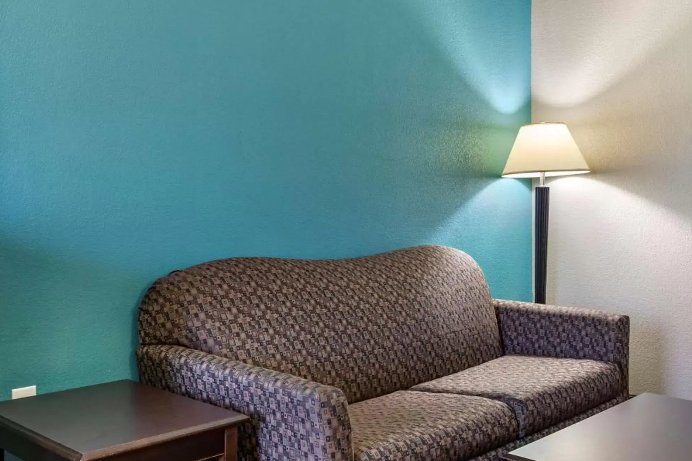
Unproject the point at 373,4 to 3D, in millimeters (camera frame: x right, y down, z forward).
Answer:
(111, -889, 2919)

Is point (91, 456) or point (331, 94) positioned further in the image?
point (331, 94)

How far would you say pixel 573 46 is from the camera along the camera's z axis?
3.51 meters

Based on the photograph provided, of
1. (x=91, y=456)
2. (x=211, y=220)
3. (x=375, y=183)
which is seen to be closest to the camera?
(x=91, y=456)

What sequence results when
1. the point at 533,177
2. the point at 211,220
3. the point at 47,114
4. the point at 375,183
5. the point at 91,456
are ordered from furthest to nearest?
1. the point at 533,177
2. the point at 375,183
3. the point at 211,220
4. the point at 47,114
5. the point at 91,456

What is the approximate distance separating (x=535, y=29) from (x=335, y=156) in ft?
4.96

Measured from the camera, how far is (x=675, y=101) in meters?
3.18

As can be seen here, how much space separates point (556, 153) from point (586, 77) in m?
0.57

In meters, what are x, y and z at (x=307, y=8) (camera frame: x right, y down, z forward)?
(-0.14, -0.79, 2.66)

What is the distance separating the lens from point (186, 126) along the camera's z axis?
2316mm

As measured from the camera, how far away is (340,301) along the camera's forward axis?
2451mm

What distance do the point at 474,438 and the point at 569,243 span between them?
175 cm

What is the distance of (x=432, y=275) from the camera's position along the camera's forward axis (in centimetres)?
282

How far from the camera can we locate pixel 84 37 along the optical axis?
6.86ft

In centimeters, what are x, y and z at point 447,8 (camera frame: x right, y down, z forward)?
(44, -97, 324)

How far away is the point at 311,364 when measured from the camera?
2260 mm

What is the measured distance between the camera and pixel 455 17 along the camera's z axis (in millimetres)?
3275

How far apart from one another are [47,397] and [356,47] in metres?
1.67

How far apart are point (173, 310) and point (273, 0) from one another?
112 centimetres

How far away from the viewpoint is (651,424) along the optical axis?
1.92 metres

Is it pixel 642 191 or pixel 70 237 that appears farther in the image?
pixel 642 191

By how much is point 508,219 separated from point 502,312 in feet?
2.18
